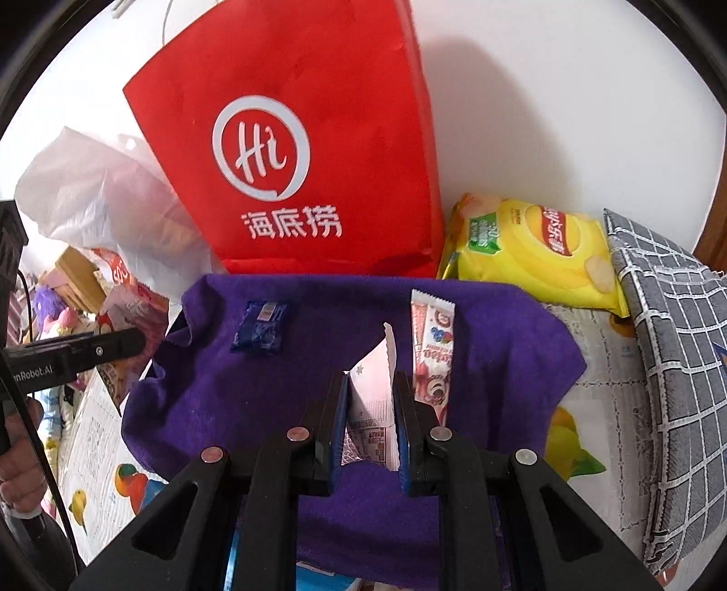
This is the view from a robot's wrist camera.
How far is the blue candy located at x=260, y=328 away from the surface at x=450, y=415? The distance is about 17.5 centimeters.
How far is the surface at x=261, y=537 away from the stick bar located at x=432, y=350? The distance is about 15.4 centimeters.
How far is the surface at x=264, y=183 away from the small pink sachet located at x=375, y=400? The distance is about 17.0 centimeters.
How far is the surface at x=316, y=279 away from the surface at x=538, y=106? The distance is about 27.8 centimeters.
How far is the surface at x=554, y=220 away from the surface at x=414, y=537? The distance is about 28.2 centimeters.
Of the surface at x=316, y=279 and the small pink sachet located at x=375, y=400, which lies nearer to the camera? Closer: the small pink sachet located at x=375, y=400
